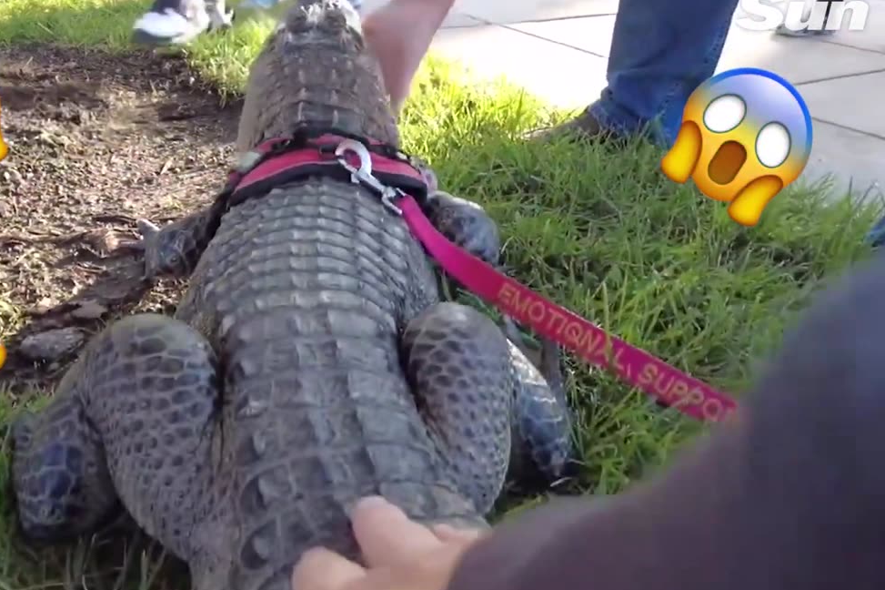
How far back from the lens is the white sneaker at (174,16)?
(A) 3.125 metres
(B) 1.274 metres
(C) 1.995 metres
(A)
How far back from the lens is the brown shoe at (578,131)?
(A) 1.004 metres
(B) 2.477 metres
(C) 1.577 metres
(B)
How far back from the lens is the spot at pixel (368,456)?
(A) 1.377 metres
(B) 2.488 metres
(A)
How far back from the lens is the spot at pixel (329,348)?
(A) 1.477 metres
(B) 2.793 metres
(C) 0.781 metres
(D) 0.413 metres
(A)
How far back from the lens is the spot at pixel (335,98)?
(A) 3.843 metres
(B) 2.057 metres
(B)
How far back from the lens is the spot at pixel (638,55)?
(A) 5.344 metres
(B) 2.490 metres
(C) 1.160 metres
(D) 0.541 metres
(B)
